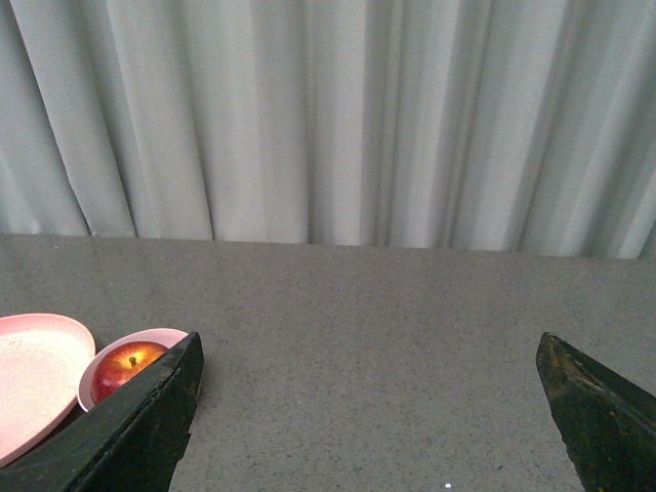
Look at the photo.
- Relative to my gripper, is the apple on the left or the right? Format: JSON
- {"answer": "left"}
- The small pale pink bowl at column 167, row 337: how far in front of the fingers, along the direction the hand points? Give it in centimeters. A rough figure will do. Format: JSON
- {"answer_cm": 28}
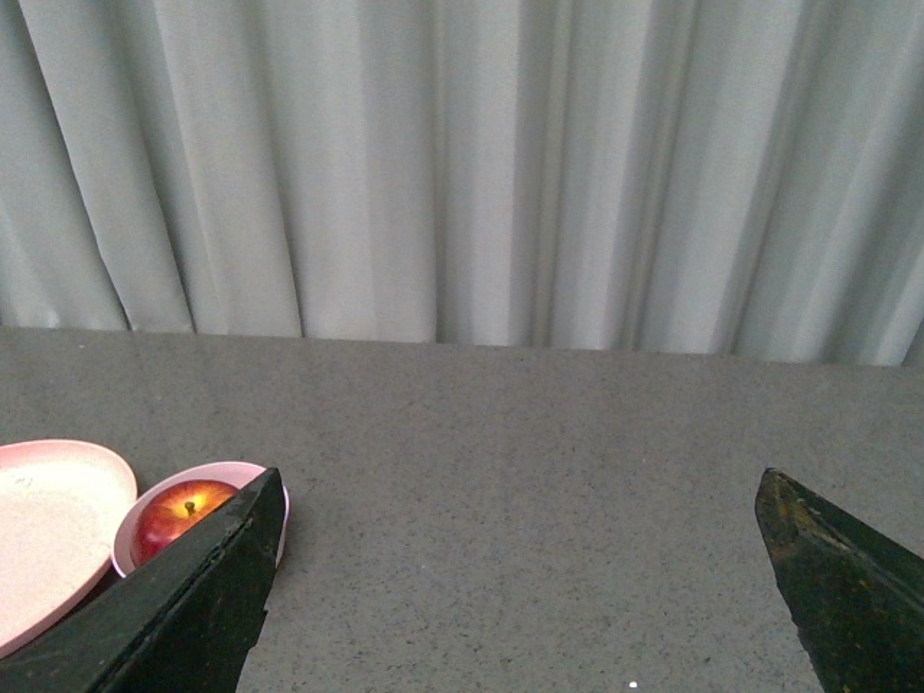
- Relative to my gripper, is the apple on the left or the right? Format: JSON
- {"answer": "left"}
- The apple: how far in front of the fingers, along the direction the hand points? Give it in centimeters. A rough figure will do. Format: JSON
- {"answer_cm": 22}
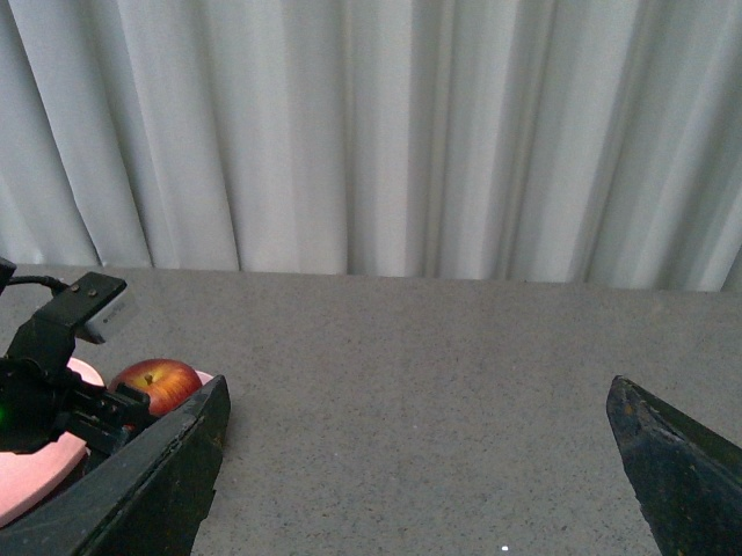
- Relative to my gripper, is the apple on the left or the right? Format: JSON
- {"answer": "left"}
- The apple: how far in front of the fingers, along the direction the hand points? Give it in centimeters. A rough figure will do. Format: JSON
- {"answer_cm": 22}
